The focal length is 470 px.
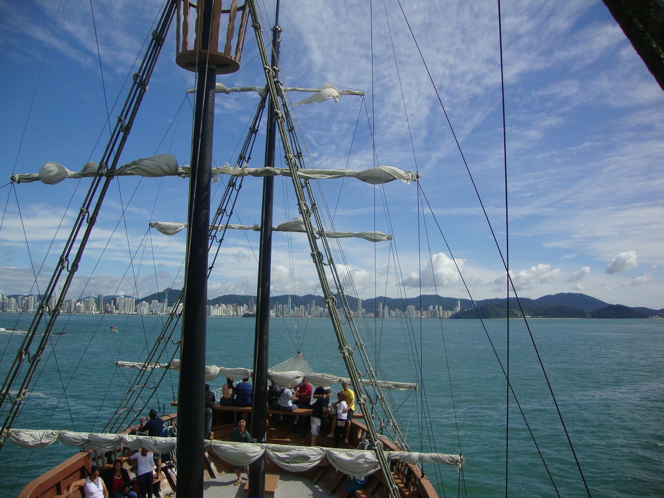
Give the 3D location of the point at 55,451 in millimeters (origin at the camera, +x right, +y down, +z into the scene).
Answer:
(-12874, 9423, 21969)

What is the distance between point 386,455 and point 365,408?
5.03 ft

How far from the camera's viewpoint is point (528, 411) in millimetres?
31016

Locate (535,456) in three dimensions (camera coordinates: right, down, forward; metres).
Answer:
(9.57, 9.74, 22.19)

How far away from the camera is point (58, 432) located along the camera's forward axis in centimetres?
845

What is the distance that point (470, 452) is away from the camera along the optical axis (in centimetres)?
2197

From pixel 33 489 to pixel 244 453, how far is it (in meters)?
3.11

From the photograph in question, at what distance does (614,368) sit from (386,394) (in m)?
37.2

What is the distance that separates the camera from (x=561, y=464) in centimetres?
2105

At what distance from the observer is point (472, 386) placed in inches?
1550

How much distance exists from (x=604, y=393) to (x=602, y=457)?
17.4 meters

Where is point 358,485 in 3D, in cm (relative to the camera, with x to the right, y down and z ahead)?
(50, 447, 893)

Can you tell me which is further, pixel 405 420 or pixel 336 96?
pixel 405 420

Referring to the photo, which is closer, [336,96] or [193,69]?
[193,69]

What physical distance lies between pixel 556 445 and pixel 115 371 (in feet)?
120

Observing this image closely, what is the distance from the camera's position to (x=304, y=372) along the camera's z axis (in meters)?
18.6

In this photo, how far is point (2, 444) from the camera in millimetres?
6688

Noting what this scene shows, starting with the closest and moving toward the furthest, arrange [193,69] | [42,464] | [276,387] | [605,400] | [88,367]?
1. [193,69]
2. [276,387]
3. [42,464]
4. [605,400]
5. [88,367]

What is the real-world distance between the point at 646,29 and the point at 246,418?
11960 millimetres

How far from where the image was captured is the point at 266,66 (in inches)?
307

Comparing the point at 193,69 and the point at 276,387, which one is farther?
the point at 276,387

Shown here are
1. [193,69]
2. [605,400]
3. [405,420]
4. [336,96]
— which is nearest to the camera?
[193,69]

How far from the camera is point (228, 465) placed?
10.2 meters
